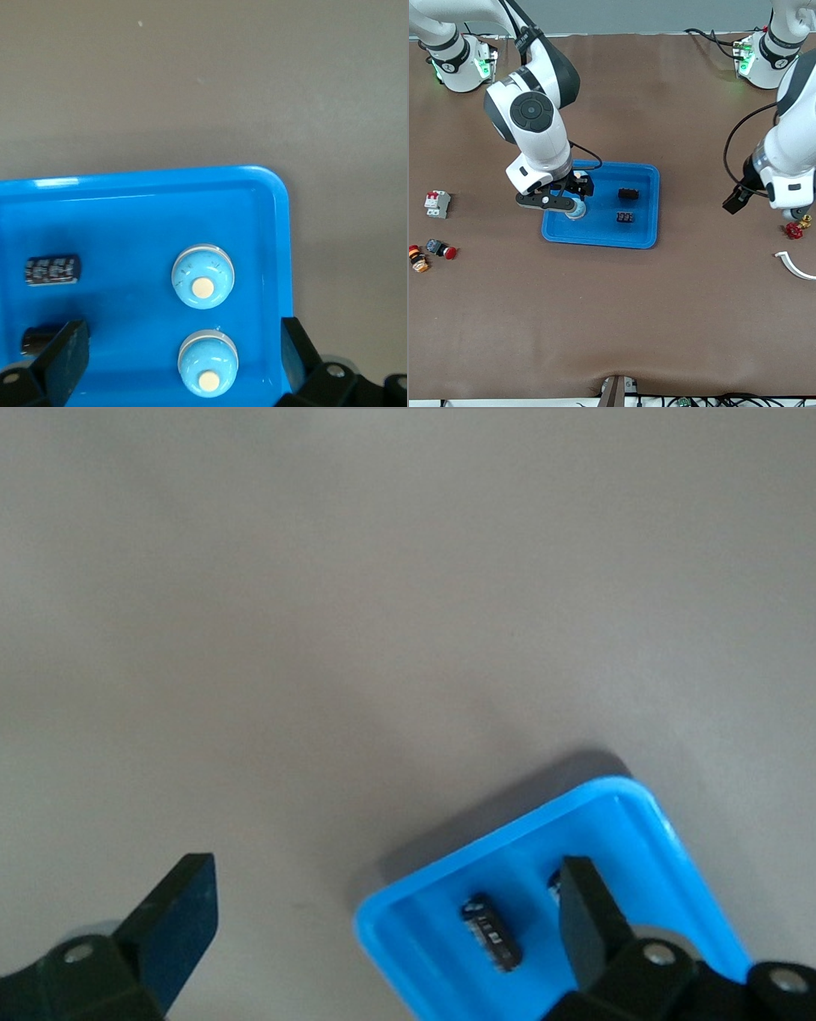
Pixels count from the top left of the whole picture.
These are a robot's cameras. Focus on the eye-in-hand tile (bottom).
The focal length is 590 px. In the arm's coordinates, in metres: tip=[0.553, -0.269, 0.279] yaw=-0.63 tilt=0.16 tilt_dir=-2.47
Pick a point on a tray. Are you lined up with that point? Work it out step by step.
Tray: pixel (437, 929)
Spot straight below the gripper: (427, 658)
Error right in the image ≈ 0.003 m
Error up in the image ≈ -0.244 m
Image right, in the arm's axes = (cos(yaw), sin(yaw)) = (cos(-0.63), sin(-0.63)) = (0.808, -0.589)
Image up, in the arm's axes = (-sin(yaw), cos(yaw)) = (0.589, 0.808)
Move = error right · image right + error up · image up = 0.003 · (0.808, -0.589) + (-0.244) · (0.589, 0.808) = (-0.141, -0.199) m
New position = tip + move = (0.553, -0.269) + (-0.141, -0.199) = (0.412, -0.468) m
Distance to move = √((-0.141)² + (-0.199)²) = 0.244 m
Lined up (within 0.02 m)? 0.244 ≥ 0.02, so no
